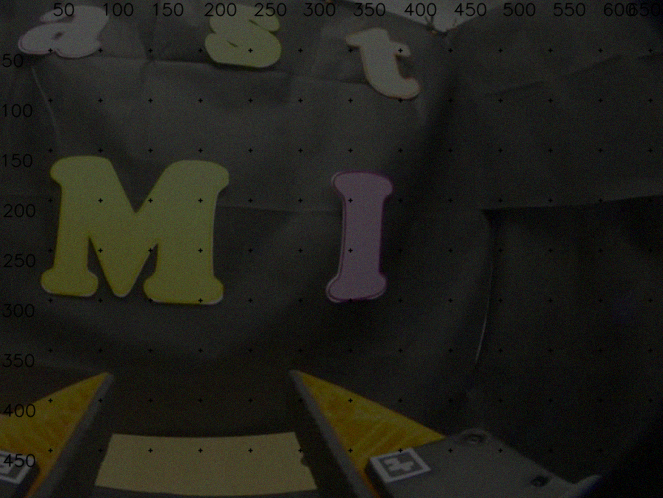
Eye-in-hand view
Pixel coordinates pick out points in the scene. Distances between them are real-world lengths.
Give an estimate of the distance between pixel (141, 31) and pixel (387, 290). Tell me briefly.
~106.0 cm
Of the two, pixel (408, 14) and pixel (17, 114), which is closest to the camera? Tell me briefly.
That would be pixel (17, 114).
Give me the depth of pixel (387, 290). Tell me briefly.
Pixel (387, 290) sits about 87.9 cm away.
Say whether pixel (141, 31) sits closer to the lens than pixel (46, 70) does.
no
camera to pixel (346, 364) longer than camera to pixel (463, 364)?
no
